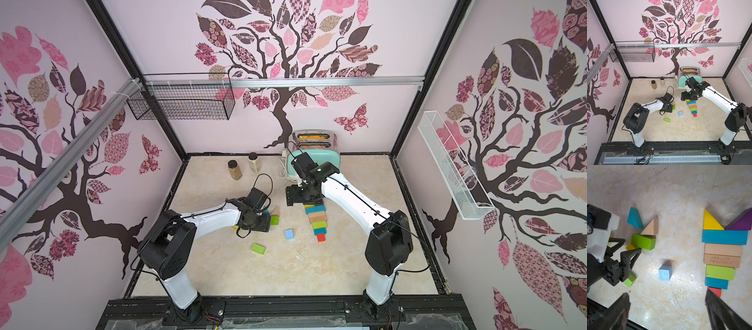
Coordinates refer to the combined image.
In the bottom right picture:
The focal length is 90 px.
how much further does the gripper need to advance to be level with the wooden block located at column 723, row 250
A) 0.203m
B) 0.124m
B)

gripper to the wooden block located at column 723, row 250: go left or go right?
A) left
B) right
B)

